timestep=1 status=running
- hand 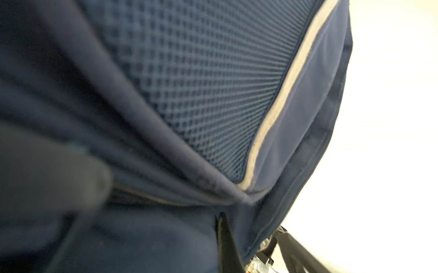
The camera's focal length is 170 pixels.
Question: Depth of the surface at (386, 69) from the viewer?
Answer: 45.3 centimeters

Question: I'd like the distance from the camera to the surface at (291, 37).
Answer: 8.5 centimeters

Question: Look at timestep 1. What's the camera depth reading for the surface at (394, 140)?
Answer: 47.2 centimeters

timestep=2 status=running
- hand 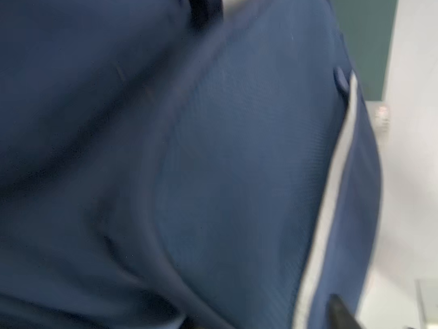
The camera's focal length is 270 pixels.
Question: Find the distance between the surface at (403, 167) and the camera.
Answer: 57.3 centimeters

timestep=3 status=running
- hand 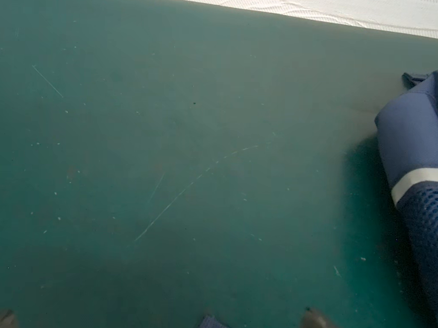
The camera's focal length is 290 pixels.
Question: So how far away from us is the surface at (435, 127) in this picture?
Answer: 23.2 centimeters

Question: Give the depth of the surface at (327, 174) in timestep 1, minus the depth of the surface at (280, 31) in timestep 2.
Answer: 45.4 centimeters

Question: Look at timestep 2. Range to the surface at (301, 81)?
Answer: 13.5 centimeters

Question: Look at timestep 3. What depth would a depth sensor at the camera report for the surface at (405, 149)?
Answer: 22.4 centimeters

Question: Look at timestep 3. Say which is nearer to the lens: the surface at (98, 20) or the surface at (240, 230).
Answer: the surface at (240, 230)

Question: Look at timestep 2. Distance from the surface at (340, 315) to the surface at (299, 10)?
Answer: 12.9 centimeters

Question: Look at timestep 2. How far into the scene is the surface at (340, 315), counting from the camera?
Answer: 7.7 centimeters

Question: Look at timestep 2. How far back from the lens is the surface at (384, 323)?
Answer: 61.4 centimeters

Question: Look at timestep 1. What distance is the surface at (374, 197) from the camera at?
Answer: 52.0 centimeters

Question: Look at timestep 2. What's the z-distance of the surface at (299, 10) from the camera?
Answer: 13.3 centimeters

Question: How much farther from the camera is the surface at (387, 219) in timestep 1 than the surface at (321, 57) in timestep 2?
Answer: 36.0 centimeters

